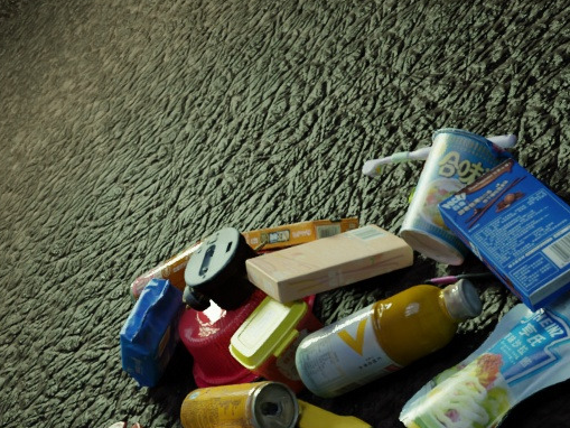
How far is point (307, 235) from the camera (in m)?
1.194
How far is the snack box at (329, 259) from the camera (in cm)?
108.2
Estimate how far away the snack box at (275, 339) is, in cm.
107.4
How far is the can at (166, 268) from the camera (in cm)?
135.2
